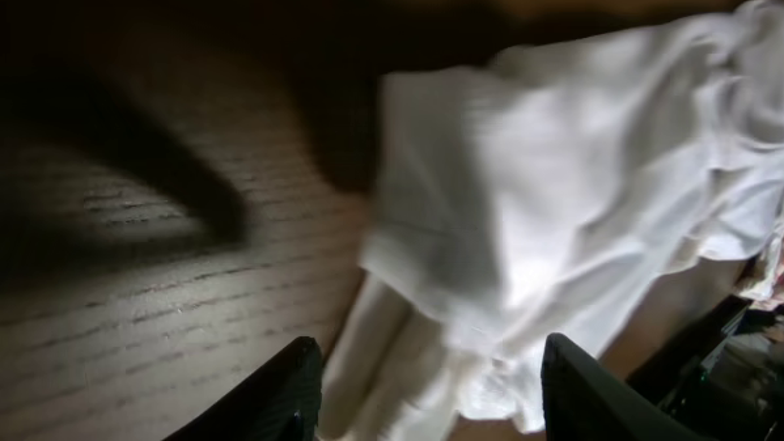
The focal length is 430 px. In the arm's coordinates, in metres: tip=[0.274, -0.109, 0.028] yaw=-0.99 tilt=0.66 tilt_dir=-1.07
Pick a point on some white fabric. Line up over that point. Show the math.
White fabric: pixel (542, 138)
Where the gripper would land: (330, 265)
Error right in the image ≈ 0.043 m
Error up in the image ≈ 0.041 m
Image right, in the arm's axes = (cos(yaw), sin(yaw)) = (cos(-0.99), sin(-0.99)) = (0.549, -0.836)
Image up, in the arm's axes = (-sin(yaw), cos(yaw)) = (0.836, 0.549)
Move = error right × image right + error up × image up = 0.043 × (0.549, -0.836) + 0.041 × (0.836, 0.549) = (0.058, -0.013) m
Target = tip + move = (0.274, -0.109) + (0.058, -0.013) = (0.332, -0.122) m
Distance to move = √(0.058² + (-0.013)²) = 0.059 m
Lined up already (within 0.02 m)? 0.059 ≥ 0.02, so no
